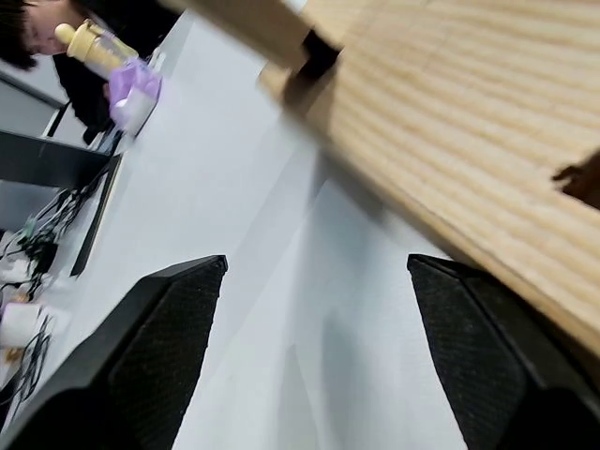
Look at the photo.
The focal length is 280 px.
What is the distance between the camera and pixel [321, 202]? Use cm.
15.1 cm

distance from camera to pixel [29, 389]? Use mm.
395 mm

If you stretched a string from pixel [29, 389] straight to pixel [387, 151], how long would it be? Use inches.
22.4 in

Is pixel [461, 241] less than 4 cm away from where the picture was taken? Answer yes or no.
No

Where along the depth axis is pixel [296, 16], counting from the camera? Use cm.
11.8 cm

